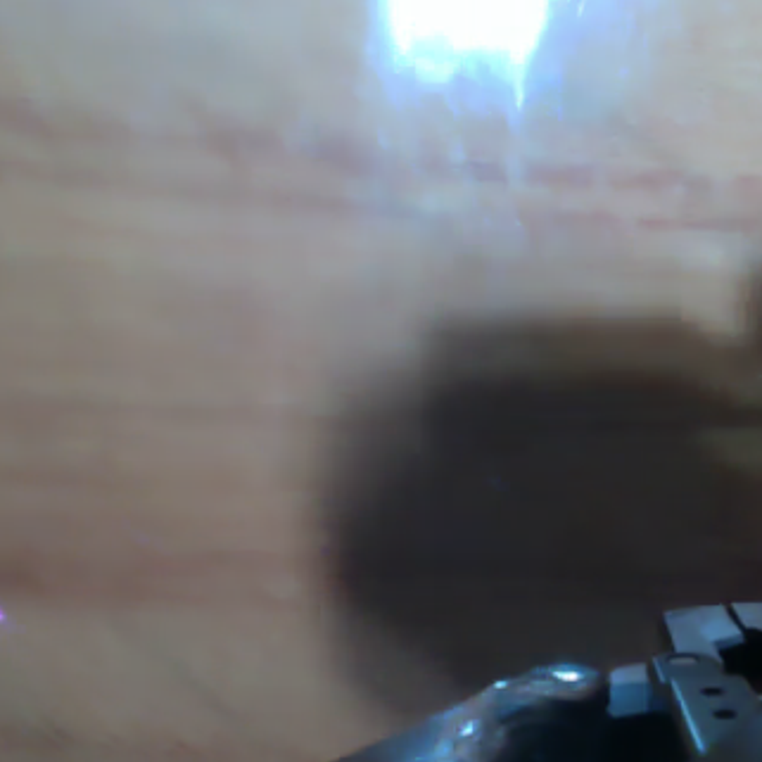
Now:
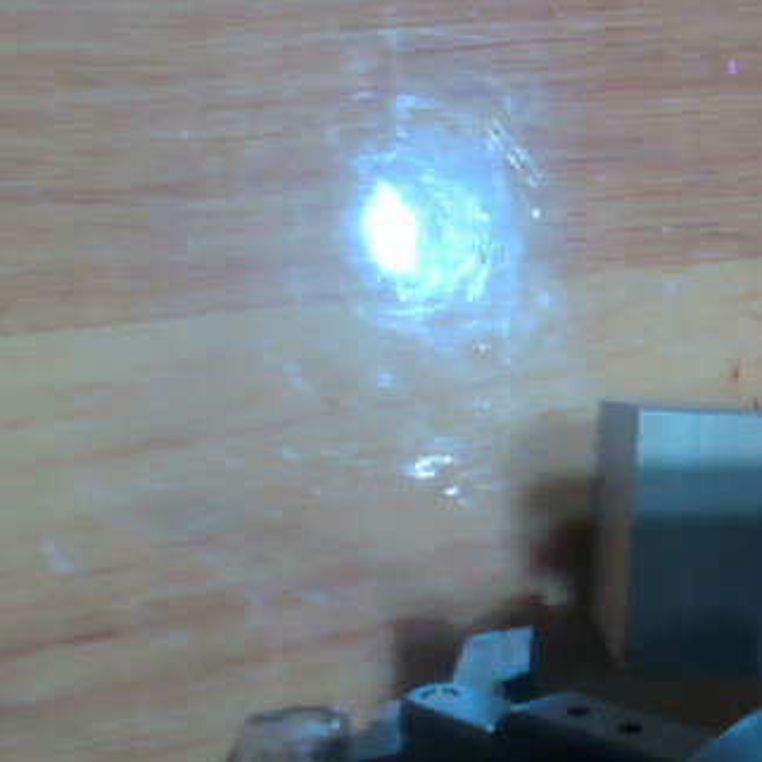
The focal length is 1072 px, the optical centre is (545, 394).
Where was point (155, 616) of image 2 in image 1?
[531, 164]
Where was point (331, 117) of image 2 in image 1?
out of view
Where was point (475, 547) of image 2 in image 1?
out of view
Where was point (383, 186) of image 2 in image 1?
out of view
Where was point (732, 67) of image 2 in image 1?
out of view
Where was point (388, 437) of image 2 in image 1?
[728, 79]
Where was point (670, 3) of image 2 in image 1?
out of view
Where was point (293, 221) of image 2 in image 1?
out of view
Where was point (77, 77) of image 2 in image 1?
out of view
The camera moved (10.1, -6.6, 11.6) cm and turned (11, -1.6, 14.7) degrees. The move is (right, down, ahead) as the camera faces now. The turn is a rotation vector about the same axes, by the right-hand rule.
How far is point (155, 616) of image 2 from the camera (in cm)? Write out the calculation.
Match in image 1: (531, 164)
Lens distortion: small
Without the rotation = (531, 164) rotated by (-11, 1.6, -14.7) degrees = (530, 378)
Disparity in x = 530 − 155 = 375 px
Pixels from centre = 530 − 545 = -15 px
Depth = (focal length × move right − pixels from centre × move ahead) / disparity = (1072 × 10.1 − (-15) × 11.6) / 375 = (10827.2 − (-174)) / 375 = 11001.2 / 375 = 29.3 cm
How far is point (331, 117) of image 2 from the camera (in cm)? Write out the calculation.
Match in image 1: out of view, so can't triangulate
Depth by eye ≈ 29.3 cm
